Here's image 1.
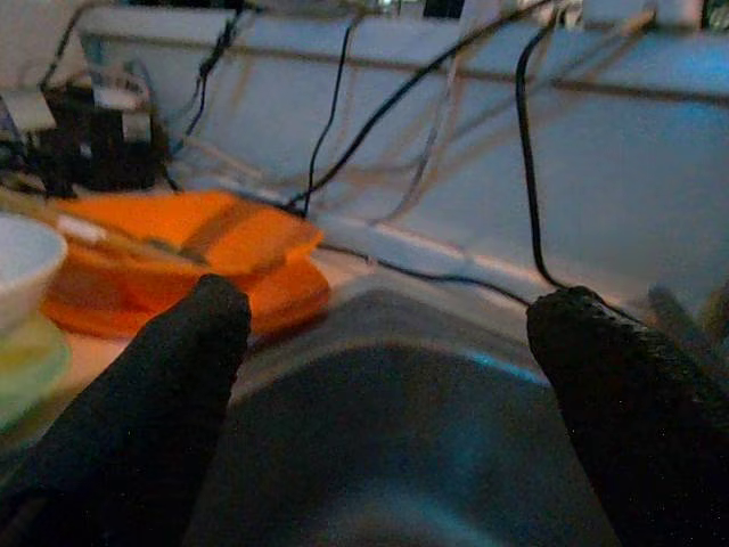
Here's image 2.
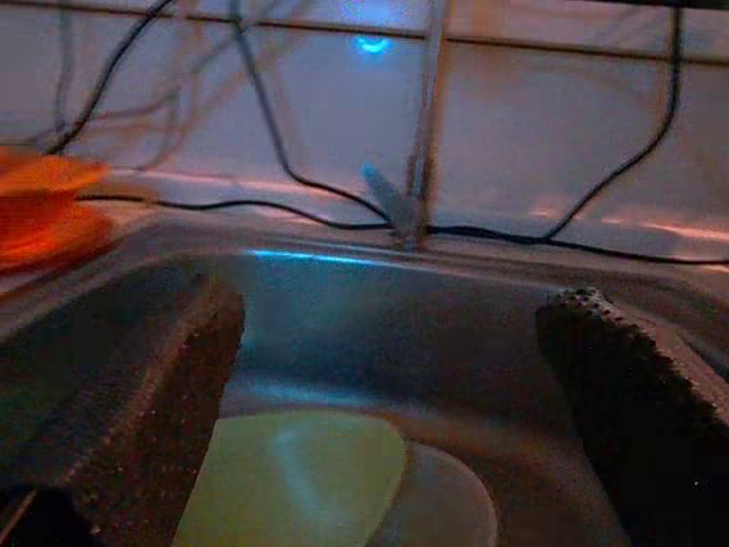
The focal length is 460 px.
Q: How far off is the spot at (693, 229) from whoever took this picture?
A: Roughly 476 mm.
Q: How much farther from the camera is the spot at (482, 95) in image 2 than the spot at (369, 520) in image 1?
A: 72 mm.
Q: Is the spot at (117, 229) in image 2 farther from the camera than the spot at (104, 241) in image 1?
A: Yes.
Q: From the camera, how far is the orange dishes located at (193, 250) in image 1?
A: Roughly 418 mm.
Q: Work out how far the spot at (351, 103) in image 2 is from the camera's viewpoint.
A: Roughly 458 mm.
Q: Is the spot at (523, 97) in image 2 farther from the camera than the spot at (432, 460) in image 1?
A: Yes.
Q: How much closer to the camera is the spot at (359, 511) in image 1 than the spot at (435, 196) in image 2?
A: 123 mm.
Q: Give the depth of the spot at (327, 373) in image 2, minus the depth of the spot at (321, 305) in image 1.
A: 109 mm.
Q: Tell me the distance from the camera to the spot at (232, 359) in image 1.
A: Roughly 89 mm.
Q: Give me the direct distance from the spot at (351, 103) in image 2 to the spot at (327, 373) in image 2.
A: Roughly 274 mm.
